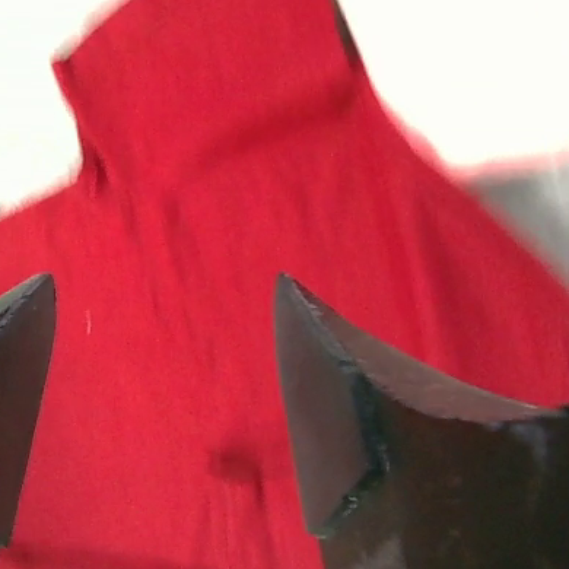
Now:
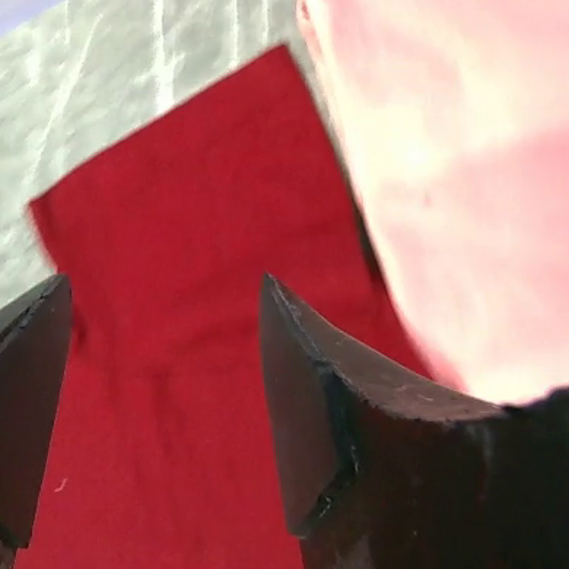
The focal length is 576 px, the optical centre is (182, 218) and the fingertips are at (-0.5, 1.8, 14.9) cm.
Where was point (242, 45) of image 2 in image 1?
out of view
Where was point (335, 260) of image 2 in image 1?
[320, 61]
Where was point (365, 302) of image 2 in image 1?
[346, 89]
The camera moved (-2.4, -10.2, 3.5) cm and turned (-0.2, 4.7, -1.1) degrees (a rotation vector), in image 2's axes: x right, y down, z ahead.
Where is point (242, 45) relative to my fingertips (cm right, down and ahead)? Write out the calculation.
In image 1: out of view, so can't triangulate
Depth by eye ≈ 29.6 cm
Right of the camera = (x - centre x) * depth / focal length = (242 - 182) * 29.6 / 576 = 3.1 cm
Down from the camera = (y - centre y) * depth / focal length = (45 - 218) * 29.6 / 576 = -8.9 cm
From the fingertips = (right, down, depth) - fingertips = (3.1, -8.9, 29.6) - (-0.5, 1.8, 14.9) = (3.6, -10.7, 14.7) cm
Would closing now pinch that exact spot? no
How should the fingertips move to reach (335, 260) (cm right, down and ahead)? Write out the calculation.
In image 1: (320, 61)
Lens distortion: small
Corrected for the turn = (320, 61) rotated by (0.2, -4.7, 1.1) degrees = (274, 64)
Shift in y = 64 - 260 = -196 px
Pixels from centre = 64 - 218 = -154 px
Depth = (focal length * move down - pixels from centre * move ahead) / shift = (576 * (-10.2) - (-154) * 3.5) / (-196) = (-5875.2 - (-539)) / (-196) = -5336.2 / (-196) = 27.2 cm
Right of the camera = (x - centre x) * depth / focal length = (335 - 182) * 27.2 / 576 = 7.2 cm
Down from the camera = (y - centre y) * depth / focal length = (260 - 218) * 27.2 / 576 = 2.0 cm
From the fingertips = (right, down, depth) - fingertips = (7.2, 2.0, 27.2) - (-0.5, 1.8, 14.9) = (7.7, 0.2, 12.3) cm
Would closing now pinch that exact spot? no
